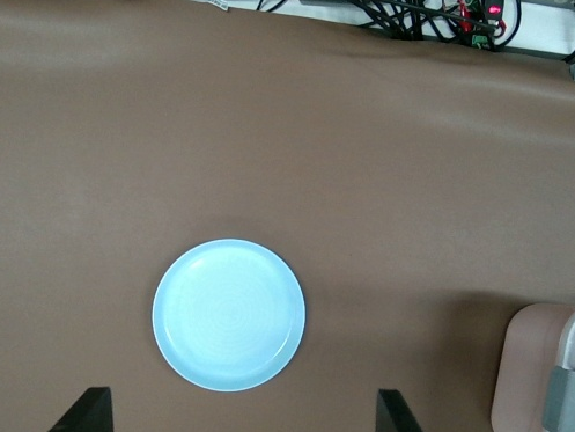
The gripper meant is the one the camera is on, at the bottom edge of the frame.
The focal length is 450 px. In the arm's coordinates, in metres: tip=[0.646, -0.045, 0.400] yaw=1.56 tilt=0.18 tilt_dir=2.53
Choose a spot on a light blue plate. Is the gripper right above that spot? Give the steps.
Light blue plate: at (228, 306)
Where the gripper would land: (233, 313)
Offset right in the image: about -0.006 m
Offset up in the image: about 0.008 m
Image right, in the arm's axes = (cos(yaw), sin(yaw)) = (cos(1.56), sin(1.56)) = (0.011, 1.000)
Image up, in the arm's axes = (-sin(yaw), cos(yaw)) = (-1.000, 0.011)
Move = offset right * image right + offset up * image up = -0.006 * (0.011, 1.000) + 0.008 * (-1.000, 0.011) = (-0.008, -0.006) m
Target = tip + move = (0.646, -0.045) + (-0.008, -0.006) = (0.638, -0.051) m
Distance to move = sqrt((-0.008)^2 + (-0.006)^2) = 0.010 m
Lined up (within 0.02 m)? 0.010 < 0.02, so yes
